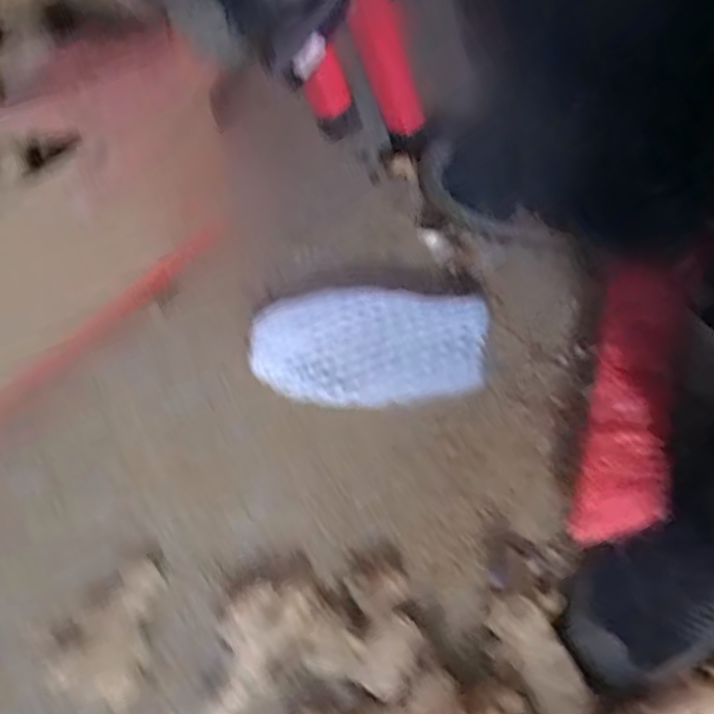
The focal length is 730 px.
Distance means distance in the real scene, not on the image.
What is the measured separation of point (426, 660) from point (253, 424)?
23.3 cm

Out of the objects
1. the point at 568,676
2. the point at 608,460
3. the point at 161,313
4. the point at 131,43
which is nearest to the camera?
the point at 131,43

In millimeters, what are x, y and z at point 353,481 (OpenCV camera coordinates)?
(-3, 103, 609)

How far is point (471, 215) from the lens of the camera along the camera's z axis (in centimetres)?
69.6

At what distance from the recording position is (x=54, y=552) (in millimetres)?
576

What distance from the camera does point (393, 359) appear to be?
0.618 meters

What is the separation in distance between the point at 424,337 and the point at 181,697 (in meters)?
0.330

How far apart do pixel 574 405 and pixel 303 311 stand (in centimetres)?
25.0

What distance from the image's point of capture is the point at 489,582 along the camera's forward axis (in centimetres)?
58.4

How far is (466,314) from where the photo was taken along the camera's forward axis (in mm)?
617

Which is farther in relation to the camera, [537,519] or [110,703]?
[537,519]

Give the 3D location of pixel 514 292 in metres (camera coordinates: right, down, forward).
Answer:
(0.148, -0.061, 0.690)

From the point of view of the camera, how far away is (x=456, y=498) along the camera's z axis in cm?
60.7

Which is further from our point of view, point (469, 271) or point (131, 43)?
point (469, 271)

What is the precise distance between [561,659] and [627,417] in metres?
0.192

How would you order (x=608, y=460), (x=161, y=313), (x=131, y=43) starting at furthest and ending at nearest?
1. (x=161, y=313)
2. (x=608, y=460)
3. (x=131, y=43)

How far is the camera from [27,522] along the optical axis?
0.581 metres

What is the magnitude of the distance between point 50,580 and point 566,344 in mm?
475

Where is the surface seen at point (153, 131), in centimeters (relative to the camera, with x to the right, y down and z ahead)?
(-12.8, -14.2, 46.2)

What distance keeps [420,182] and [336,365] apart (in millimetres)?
207

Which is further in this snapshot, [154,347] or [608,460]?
[154,347]

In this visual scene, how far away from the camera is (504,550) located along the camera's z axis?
1.939ft

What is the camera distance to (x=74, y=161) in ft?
1.529
